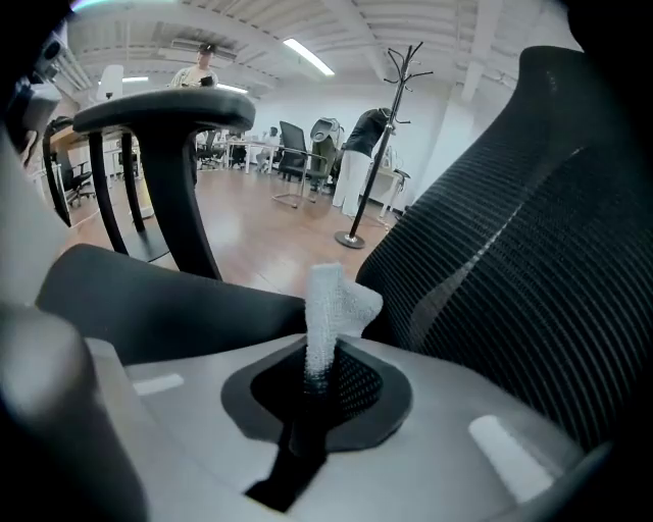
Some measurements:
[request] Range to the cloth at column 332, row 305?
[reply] roughly 9.2 cm
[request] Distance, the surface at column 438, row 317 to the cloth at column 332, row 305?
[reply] roughly 6.6 cm
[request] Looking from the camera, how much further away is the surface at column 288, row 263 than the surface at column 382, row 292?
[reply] roughly 84.2 cm
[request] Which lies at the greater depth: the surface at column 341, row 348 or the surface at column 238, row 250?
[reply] the surface at column 238, row 250
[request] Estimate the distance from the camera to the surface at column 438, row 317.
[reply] roughly 7.7 cm
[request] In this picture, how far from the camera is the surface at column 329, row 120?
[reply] roughly 189.5 cm
